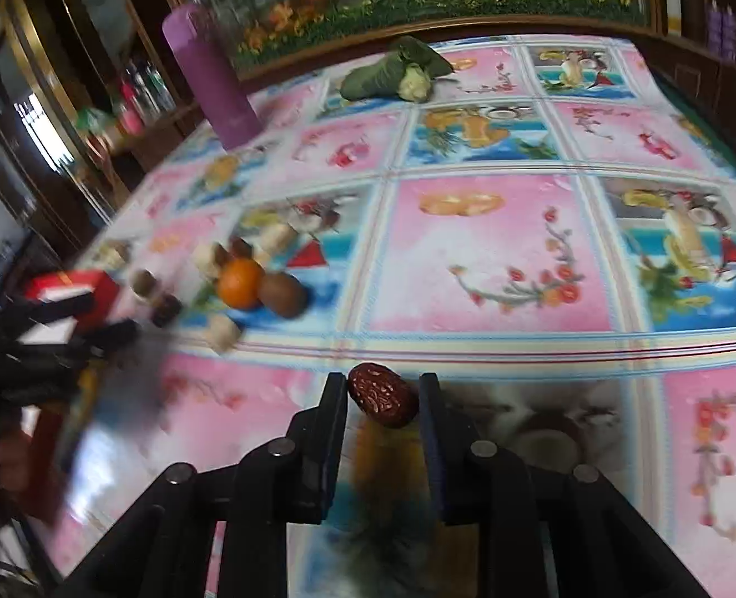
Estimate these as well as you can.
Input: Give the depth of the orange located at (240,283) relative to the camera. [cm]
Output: about 19 cm
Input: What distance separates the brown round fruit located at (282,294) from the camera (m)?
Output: about 0.18 m
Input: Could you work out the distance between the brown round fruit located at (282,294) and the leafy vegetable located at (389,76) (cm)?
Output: about 30 cm
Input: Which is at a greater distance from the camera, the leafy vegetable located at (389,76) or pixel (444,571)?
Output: the leafy vegetable located at (389,76)
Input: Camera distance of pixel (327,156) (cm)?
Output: about 31 cm
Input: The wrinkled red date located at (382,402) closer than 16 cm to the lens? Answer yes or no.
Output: yes
